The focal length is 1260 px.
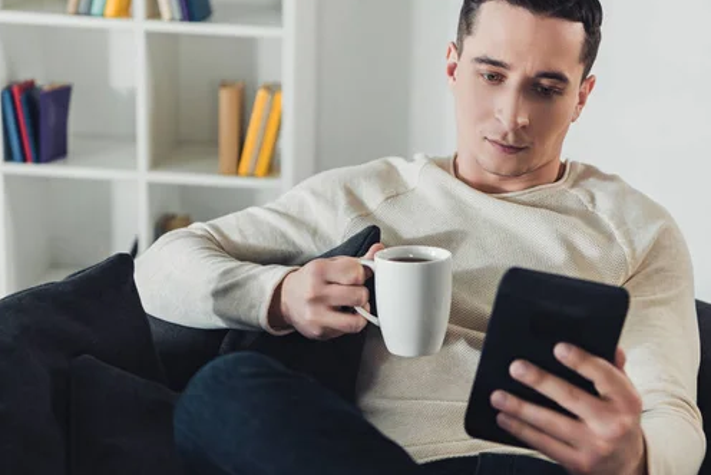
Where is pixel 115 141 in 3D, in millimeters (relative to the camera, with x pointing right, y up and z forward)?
(-647, 259, 3397)

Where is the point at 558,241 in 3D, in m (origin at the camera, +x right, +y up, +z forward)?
(0.28, -0.01, 1.73)

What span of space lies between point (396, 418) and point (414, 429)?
32 millimetres

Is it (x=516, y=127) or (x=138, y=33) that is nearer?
(x=516, y=127)

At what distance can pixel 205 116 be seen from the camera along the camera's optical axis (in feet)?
11.1

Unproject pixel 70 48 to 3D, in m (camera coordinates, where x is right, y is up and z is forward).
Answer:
(-0.76, 0.51, 3.38)

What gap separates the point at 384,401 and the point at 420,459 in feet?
0.32

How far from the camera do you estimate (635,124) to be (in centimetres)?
306

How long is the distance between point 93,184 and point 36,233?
218 millimetres

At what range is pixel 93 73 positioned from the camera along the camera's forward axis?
3.39 meters

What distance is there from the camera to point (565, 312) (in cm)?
125

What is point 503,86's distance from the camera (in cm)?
172

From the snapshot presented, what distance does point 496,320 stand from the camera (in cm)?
126

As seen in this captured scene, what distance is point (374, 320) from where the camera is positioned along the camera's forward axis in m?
1.49

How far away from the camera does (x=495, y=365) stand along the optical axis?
1288 mm

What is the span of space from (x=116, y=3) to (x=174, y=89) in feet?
1.17

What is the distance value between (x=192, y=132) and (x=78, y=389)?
2002 mm

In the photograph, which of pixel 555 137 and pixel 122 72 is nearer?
pixel 555 137

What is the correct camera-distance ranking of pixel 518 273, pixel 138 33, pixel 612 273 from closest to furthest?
pixel 518 273 → pixel 612 273 → pixel 138 33

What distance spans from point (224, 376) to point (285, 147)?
180 cm

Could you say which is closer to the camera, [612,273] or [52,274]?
[612,273]

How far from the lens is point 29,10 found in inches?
120

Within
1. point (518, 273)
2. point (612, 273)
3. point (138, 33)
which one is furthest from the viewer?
point (138, 33)
